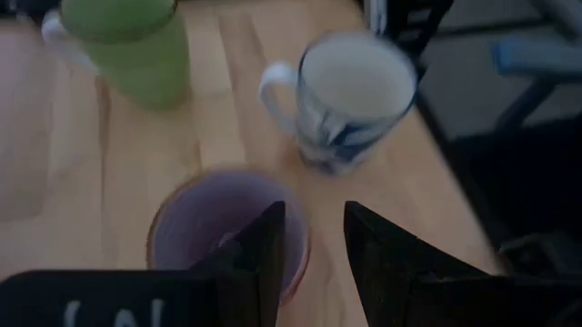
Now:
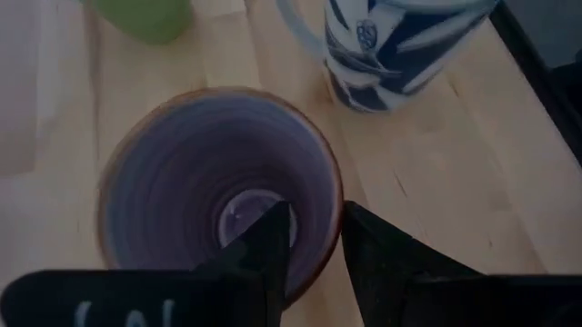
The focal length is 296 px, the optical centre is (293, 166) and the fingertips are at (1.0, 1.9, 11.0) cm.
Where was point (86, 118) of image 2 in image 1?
[94, 170]
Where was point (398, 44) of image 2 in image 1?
[343, 140]
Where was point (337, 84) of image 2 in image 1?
[304, 156]
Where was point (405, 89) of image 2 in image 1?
[350, 164]
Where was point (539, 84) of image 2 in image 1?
[444, 155]
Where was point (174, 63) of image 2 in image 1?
[172, 127]
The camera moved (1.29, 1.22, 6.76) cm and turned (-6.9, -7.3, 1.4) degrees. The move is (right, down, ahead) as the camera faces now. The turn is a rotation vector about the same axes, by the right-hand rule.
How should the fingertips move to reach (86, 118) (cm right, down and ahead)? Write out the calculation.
Same point in image 1: (94, 170)
Lens distortion: small
Without the rotation = (94, 170) rotated by (6.9, 7.3, -1.4) degrees = (144, 139)
Shift in x = 144 - 86 = 58 px
Pixels from centre = 144 - 293 = -149 px
Depth = (focal length * move right - pixels from centre * move ahead) / shift = (296 * 1.29 - (-149) * 6.76) / 58 = (381.84 - (-1007.24)) / 58 = 1389.08 / 58 = 23.9 cm
Right of the camera ~ -16.9 cm
Down from the camera ~ -4.0 cm
Offset = (right, down, depth) - fingertips = (-16.9, -4.0, 23.9) - (1.0, 1.9, 11.0) = (-17.9, -5.9, 12.9) cm
Between the fingers? no
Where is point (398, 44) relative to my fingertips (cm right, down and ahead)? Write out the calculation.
Same point in image 1: (343, 140)
Lens distortion: small
Without the rotation = (343, 140) rotated by (6.9, 7.3, -1.4) degrees = (383, 100)
Shift in y = 100 - 44 = 56 px
Pixels from centre = 100 - 166 = -66 px
Depth = (focal length * move down - pixels from centre * move ahead) / shift = (296 * 1.22 - (-66) * 6.76) / 56 = (361.12 - (-446.16)) / 56 = 807.28 / 56 = 14.4 cm
Right of the camera = (x - centre x) * depth / focal length = (398 - 293) * 14.4 / 296 = 5.1 cm
Down from the camera = (y - centre y) * depth / focal length = (44 - 166) * 14.4 / 296 = -5.9 cm
Offset = (right, down, depth) - fingertips = (5.1, -5.9, 14.4) - (1.0, 1.9, 11.0) = (4.1, -7.8, 3.4) cm
Between the fingers? no
